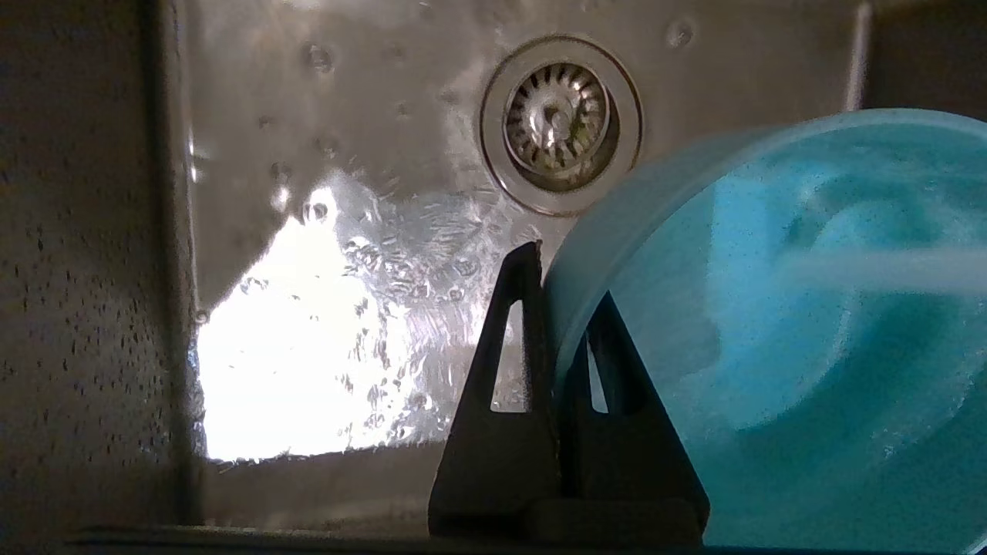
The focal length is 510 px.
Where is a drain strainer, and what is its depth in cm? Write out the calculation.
Pixel: (560, 133)
Edge pixels: (494, 173), (624, 75)
Apparent span = √((624 − 494)² + (173 − 75)²) = 163 px
Actual span ≈ 11.0 cm
Depth = focal length × actual span ÷ apparent span = 510 × 11.0 ÷ 163 = 34.4 cm
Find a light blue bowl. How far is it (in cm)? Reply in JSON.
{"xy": [783, 249], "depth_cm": 14.8}
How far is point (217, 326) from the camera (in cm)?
29.2
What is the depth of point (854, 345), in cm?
15.7
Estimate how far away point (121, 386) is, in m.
0.23
